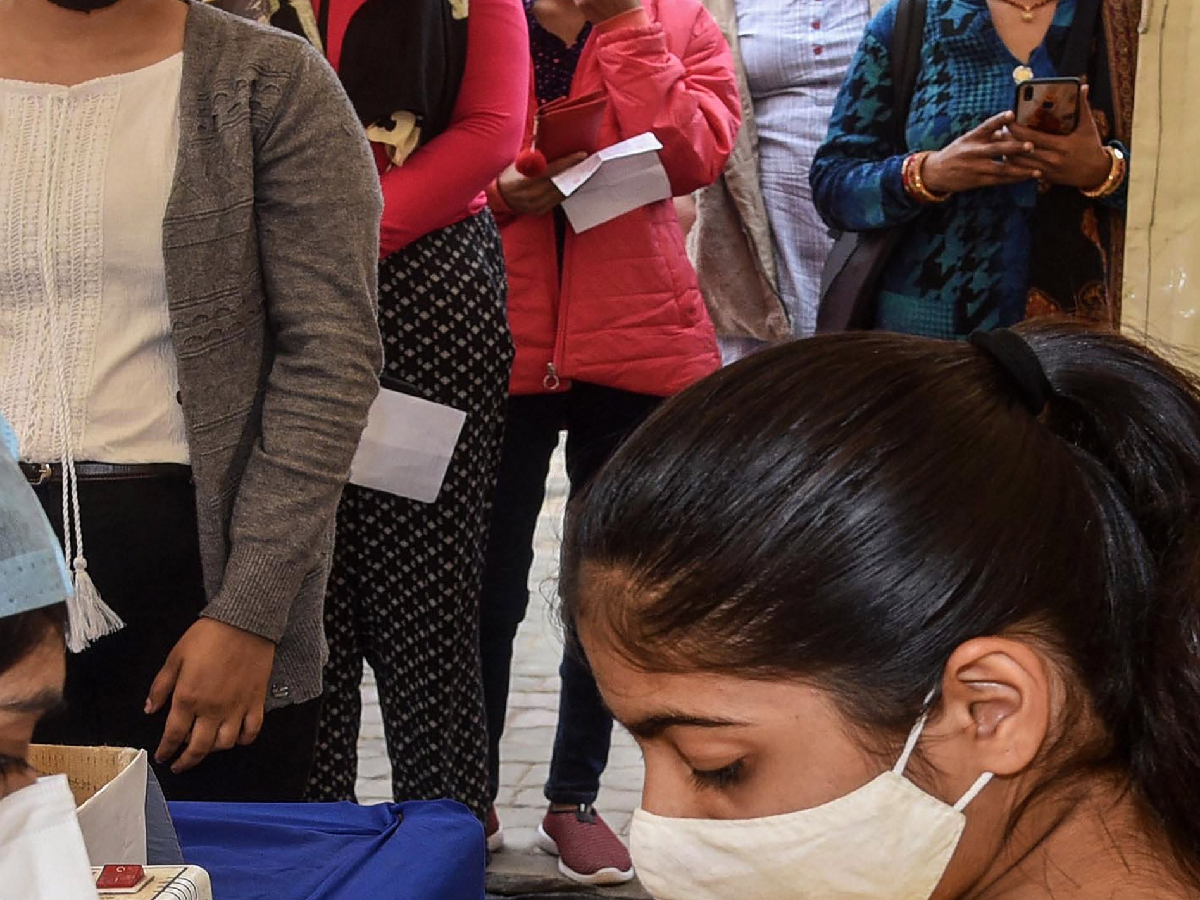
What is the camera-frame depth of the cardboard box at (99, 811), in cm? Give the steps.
Opposite edges: (30, 765), (148, 766)
Physical size across the view ≈ 7.9 cm
Size in the image = √((148 - 30)² + (766 - 765)²) = 118 px
Focal length ≈ 2310 px
Depth = focal length × physical size / size in the image = 2310 × 7.9 / 118 = 154.7 cm
